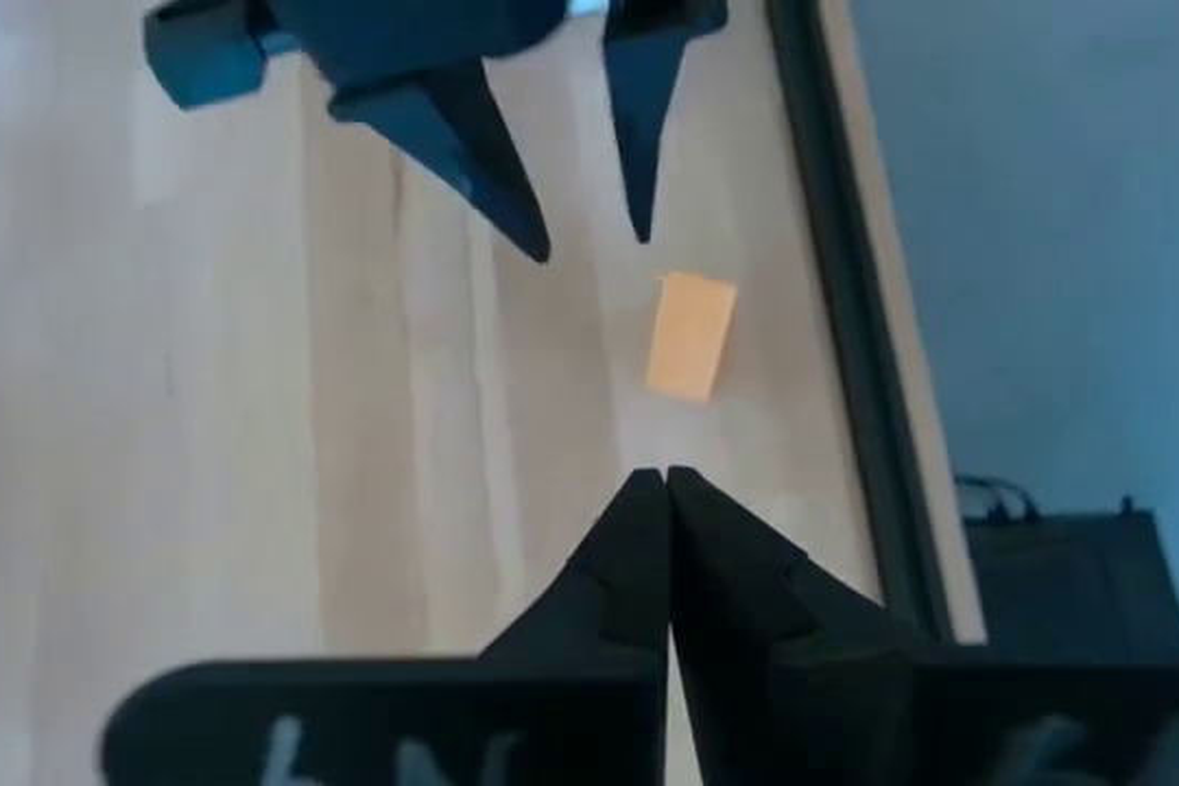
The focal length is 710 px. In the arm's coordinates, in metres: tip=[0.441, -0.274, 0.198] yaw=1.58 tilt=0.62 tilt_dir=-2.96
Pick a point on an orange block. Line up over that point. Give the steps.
Orange block: at (691, 339)
Spot straight below the gripper: (675, 550)
Gap right in the picture ≈ 0.009 m
Gap up in the picture ≈ 0.092 m
Picture right, in the arm's axes = (cos(yaw), sin(yaw)) = (cos(1.58), sin(1.58)) = (-0.009, 1.000)
Picture up, in the arm's axes = (-sin(yaw), cos(yaw)) = (-1.000, -0.009)
Move = gap right × picture right + gap up × picture up = 0.009 × (-0.009, 1.000) + 0.092 × (-1.000, -0.009) = (-0.092, 0.008) m
Target = tip + move = (0.441, -0.274) + (-0.092, 0.008) = (0.349, -0.266) m
Distance to move = √((-0.092)² + 0.008²) = 0.092 m
Already lined up (within 0.02 m)? 0.092 ≥ 0.02, so no
